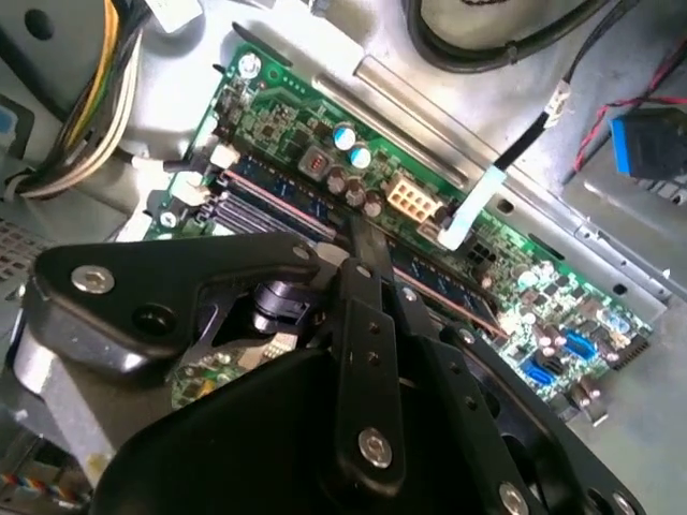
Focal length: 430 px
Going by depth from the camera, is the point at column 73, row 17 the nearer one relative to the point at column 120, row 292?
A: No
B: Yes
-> A
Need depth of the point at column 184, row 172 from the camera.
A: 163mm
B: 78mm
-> A
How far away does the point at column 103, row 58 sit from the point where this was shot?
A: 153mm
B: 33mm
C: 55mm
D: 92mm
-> A
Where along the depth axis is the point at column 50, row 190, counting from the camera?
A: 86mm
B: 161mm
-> B
